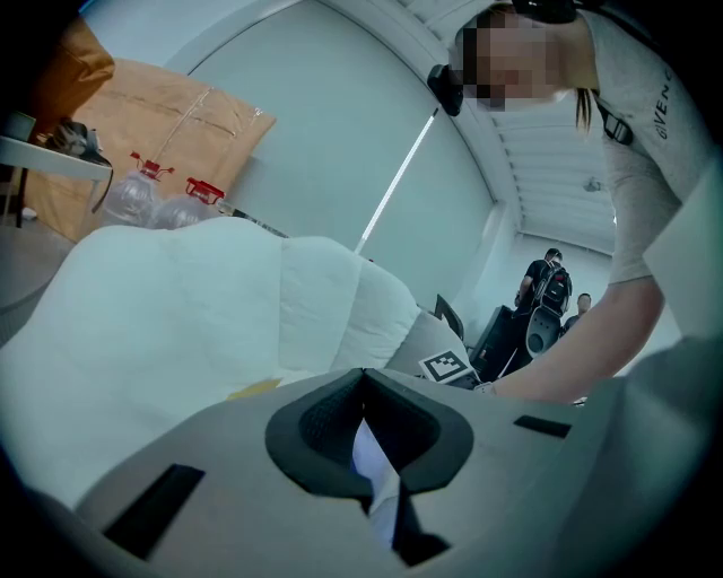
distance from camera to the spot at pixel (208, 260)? Approx. 0.243 metres.
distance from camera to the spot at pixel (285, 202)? Approx. 1.048 metres.
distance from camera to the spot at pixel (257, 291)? Approx. 0.316 metres.
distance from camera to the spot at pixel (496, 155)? Approx. 1.685 metres.
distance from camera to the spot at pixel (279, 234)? Approx. 1.100 metres.
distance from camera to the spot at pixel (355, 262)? Approx. 0.536 metres.
